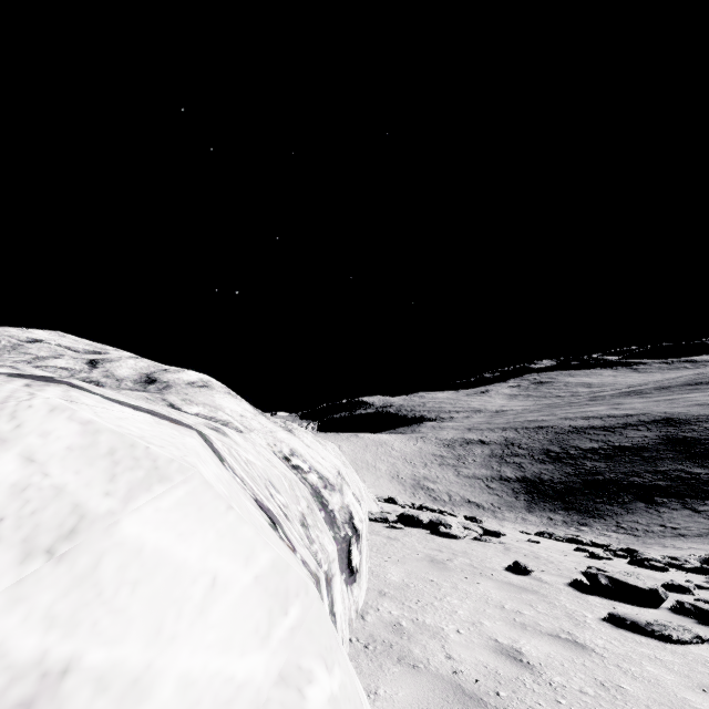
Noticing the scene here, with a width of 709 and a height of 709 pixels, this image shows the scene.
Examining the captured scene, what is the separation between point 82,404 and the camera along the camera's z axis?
1511mm

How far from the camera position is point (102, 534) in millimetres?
1023

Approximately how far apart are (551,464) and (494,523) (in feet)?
100

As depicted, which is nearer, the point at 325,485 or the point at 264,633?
the point at 264,633

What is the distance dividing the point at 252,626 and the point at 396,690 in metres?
2.94

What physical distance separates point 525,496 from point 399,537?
208 feet

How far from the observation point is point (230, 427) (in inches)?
165

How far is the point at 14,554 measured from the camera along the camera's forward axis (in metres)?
0.91

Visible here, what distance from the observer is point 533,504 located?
194 feet

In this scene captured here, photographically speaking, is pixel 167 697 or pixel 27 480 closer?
pixel 167 697

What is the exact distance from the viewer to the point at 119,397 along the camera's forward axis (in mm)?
2127

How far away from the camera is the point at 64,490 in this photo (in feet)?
3.61

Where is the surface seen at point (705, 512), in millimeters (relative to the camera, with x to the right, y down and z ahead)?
(42252, 19023, 42719)

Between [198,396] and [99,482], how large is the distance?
13.4 feet

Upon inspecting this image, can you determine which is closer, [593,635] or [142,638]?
[142,638]

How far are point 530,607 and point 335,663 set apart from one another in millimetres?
5875

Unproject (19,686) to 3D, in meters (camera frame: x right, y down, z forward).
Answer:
(-0.69, 0.68, 0.73)

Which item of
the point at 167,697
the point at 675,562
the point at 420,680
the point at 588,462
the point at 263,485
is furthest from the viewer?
the point at 588,462

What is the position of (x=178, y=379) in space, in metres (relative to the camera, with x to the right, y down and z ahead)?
(-2.60, 0.37, 5.25)

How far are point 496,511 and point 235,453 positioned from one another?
65917 millimetres

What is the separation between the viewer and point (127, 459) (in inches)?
50.1

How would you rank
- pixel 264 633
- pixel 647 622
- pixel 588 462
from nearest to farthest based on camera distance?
pixel 264 633
pixel 647 622
pixel 588 462

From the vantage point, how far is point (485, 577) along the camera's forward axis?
271 inches
